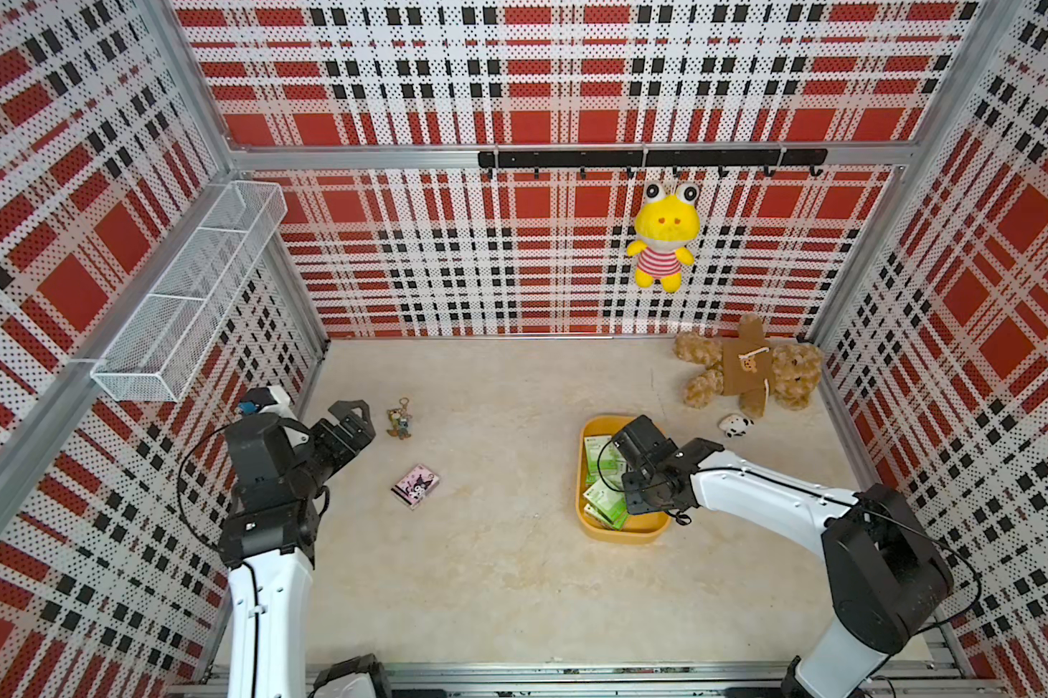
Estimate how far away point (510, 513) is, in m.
0.963
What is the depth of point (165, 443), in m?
0.778
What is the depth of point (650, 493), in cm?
74.6
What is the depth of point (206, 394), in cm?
87.5
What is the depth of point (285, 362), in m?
1.145
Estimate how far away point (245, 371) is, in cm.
99.4
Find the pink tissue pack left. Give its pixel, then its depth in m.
(419, 482), 0.971 m
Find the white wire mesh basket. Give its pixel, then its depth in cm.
(156, 351), 70.4 cm
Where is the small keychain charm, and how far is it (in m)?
(400, 426), 1.070 m
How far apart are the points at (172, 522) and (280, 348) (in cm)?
44.1
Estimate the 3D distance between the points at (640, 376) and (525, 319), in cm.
31.0
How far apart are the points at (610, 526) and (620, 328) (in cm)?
53.9
